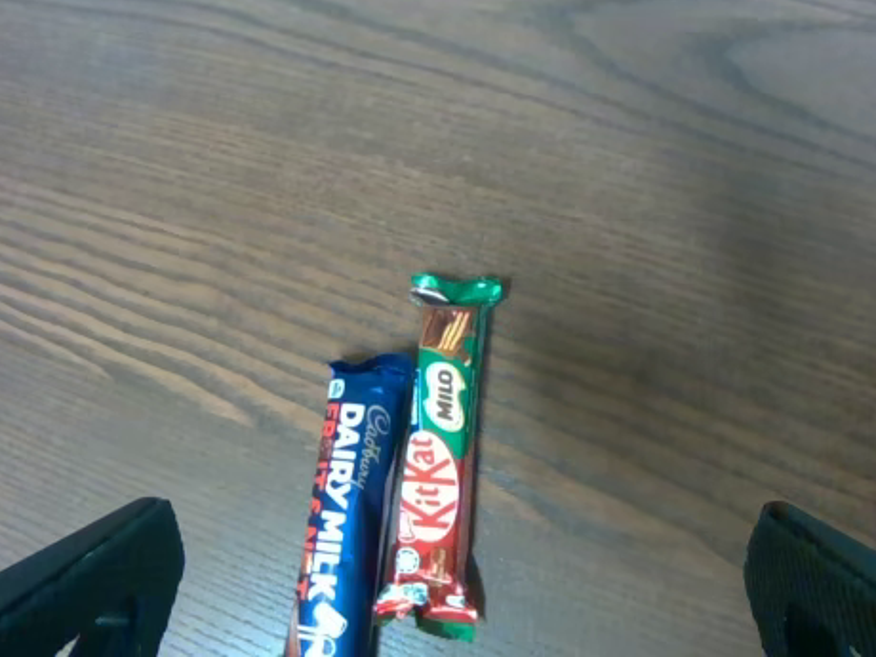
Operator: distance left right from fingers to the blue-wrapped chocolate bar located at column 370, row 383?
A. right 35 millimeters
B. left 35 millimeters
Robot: B. left 35 millimeters
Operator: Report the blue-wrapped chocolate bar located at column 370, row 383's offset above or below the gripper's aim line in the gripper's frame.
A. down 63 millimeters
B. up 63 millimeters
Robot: A. down 63 millimeters
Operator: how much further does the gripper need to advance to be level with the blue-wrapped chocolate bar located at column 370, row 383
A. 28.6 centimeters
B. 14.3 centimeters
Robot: B. 14.3 centimeters
